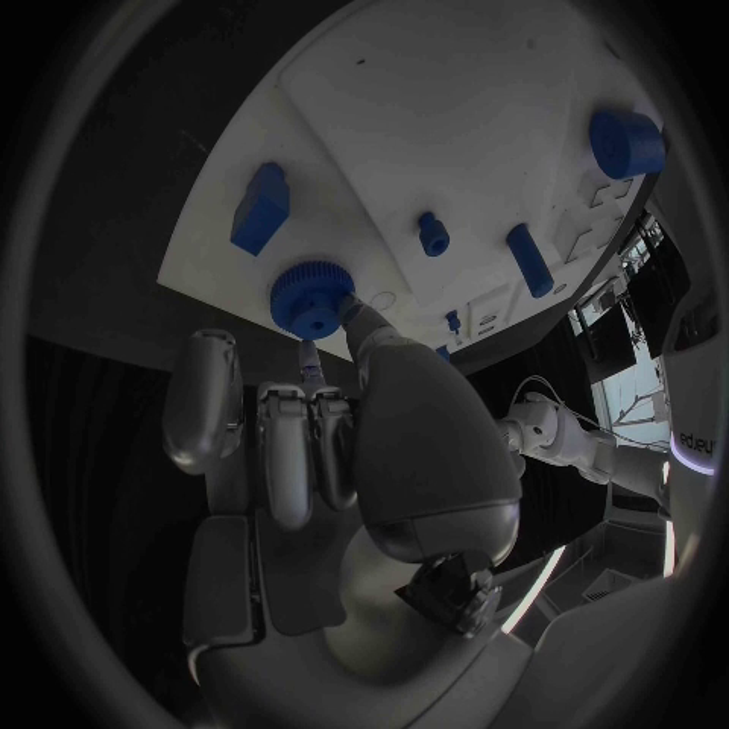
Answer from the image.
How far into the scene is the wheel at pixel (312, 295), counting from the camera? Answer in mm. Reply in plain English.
Seen from the camera, the wheel at pixel (312, 295) lies at a depth of 118 mm.
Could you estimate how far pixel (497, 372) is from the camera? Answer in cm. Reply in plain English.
The camera is separated from pixel (497, 372) by 121.3 cm.
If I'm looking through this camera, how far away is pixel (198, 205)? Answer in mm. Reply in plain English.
The z-distance from the camera to pixel (198, 205) is 64 mm.
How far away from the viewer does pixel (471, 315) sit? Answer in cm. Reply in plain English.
Pixel (471, 315) lies at roughly 21.7 cm from the camera.
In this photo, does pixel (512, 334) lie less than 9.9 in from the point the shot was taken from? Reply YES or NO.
NO
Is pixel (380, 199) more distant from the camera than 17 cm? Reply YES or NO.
NO
